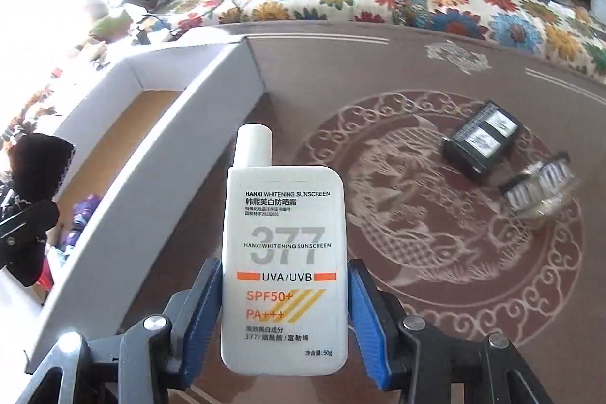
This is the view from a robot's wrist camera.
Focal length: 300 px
Operator: Suppose the camera faces due south. Is the hair clip on the east or west side of the sunscreen bottle at (284, 268)?
(A) west
(B) east
Robot: A
Operator: If a depth map placed the hair clip at the distance where the sunscreen bottle at (284, 268) really is, would the mapped distance for the hair clip be too high or too low?
(A) too high
(B) too low
Robot: B
Operator: Towing the hair clip and the sunscreen bottle at (284, 268) away from the lens together, is the hair clip the trailing one?
(A) no
(B) yes
Robot: A
Operator: Coming at the sunscreen bottle at (284, 268) from the same side as the hair clip: is that the left or right in the camera image?
(A) left
(B) right
Robot: B
Operator: Reading the photo row by row from the bottom, which of the hair clip or the sunscreen bottle at (284, 268) would you reach first?
(A) the sunscreen bottle
(B) the hair clip
Robot: A
